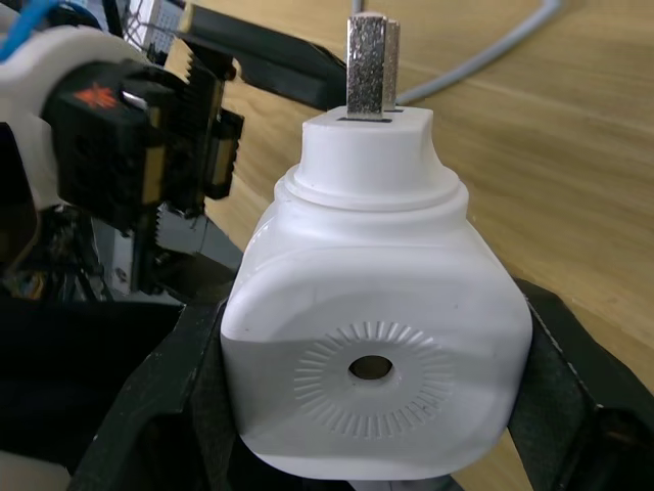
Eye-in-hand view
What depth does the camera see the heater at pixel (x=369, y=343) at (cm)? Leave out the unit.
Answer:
7.0
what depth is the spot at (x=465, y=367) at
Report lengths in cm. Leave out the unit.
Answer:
7.1
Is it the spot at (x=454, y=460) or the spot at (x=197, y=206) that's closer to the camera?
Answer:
spot at (x=454, y=460)
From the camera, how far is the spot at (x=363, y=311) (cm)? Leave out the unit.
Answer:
6.7
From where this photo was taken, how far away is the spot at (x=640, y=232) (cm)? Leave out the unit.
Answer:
18.3
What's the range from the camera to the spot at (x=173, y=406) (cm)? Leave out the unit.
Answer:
5.8
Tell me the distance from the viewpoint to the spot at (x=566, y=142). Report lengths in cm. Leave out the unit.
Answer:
20.5
